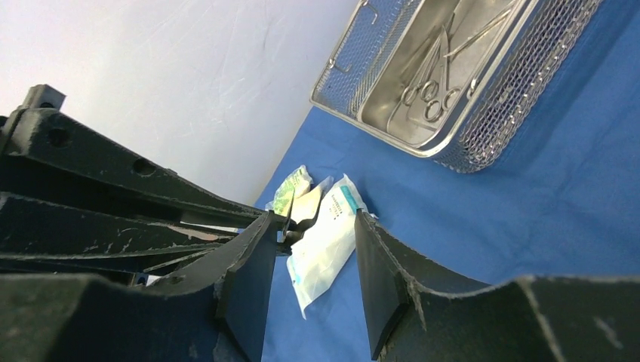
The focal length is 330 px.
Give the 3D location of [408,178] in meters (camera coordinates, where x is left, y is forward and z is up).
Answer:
(-0.101, 0.364, 0.004)

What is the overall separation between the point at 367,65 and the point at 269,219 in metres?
0.477

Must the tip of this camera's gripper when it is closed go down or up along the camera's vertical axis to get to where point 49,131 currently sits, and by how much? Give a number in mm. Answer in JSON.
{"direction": "up", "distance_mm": 36}

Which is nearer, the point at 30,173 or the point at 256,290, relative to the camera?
the point at 256,290

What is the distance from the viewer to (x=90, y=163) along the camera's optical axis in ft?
0.437

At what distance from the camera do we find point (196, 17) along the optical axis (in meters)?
0.660

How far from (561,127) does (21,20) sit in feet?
2.722

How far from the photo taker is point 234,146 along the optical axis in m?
0.779

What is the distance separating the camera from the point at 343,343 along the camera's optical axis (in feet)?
1.151

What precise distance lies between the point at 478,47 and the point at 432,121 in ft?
0.290

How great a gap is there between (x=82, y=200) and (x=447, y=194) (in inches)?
11.08

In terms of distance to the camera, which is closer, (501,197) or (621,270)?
(621,270)

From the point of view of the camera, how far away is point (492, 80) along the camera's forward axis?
23.6 cm

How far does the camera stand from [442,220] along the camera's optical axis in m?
0.303

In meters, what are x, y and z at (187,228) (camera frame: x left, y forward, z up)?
(0.062, 0.154, -0.022)

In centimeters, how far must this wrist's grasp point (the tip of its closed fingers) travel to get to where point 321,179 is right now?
39.2

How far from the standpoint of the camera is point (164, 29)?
2.137 feet

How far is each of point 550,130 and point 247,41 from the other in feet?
2.044

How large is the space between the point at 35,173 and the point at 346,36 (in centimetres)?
49.7

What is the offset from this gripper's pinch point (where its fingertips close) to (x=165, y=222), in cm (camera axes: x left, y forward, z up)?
(7.1, 0.4, -0.2)

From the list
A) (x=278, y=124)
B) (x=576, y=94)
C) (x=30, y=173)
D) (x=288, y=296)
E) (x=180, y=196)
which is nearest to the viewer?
(x=30, y=173)

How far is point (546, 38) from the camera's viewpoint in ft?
0.804

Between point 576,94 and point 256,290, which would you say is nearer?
point 256,290

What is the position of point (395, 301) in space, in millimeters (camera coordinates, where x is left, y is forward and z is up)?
(-16, 68, -25)

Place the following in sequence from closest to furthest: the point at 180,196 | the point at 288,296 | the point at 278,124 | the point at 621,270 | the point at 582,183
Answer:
the point at 180,196
the point at 621,270
the point at 582,183
the point at 288,296
the point at 278,124

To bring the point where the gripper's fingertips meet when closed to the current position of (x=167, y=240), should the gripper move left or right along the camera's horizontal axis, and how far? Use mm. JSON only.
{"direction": "left", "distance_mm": 67}

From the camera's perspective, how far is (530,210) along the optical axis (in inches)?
9.46
